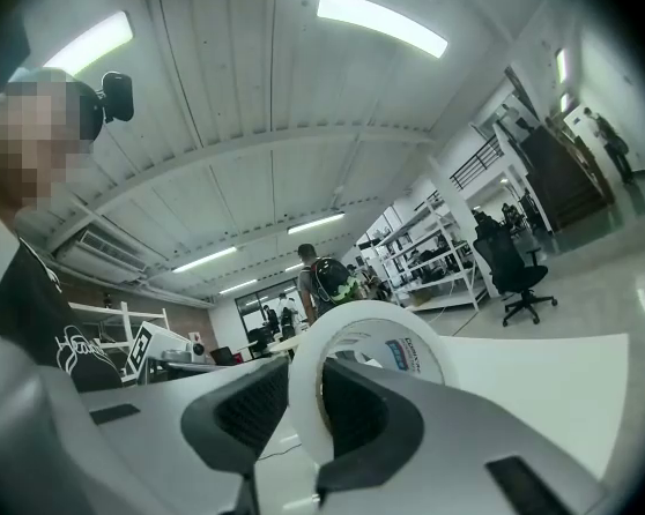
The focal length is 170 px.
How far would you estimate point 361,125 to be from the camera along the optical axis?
1.730m

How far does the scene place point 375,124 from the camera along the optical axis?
69.88 inches

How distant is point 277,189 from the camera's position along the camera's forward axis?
7.361ft

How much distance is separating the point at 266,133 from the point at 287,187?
0.915 metres

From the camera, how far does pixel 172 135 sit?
959 mm

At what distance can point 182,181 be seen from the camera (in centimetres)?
138.3

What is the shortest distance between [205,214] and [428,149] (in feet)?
10.998

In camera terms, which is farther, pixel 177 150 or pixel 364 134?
pixel 364 134

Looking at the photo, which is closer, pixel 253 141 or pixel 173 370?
pixel 173 370

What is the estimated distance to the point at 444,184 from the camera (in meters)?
2.292

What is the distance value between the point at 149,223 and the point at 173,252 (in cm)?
83.6

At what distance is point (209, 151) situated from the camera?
47.93 inches

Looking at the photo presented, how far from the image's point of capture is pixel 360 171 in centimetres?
260.5

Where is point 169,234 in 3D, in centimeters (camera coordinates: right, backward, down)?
(-208.0, -188.0, -34.6)

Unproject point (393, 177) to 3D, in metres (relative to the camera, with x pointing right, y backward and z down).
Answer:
(1.390, -3.158, -1.571)

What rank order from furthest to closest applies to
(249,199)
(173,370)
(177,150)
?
(249,199), (177,150), (173,370)

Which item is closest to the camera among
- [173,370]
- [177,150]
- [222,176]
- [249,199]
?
[173,370]

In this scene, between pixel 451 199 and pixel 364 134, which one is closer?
pixel 364 134

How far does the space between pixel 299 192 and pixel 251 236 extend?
111.3 cm

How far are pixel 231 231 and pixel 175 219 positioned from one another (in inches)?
36.30

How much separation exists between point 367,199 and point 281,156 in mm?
2290

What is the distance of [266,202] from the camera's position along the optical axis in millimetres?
2371

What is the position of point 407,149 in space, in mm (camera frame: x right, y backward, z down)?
(1372, -2448, -1740)
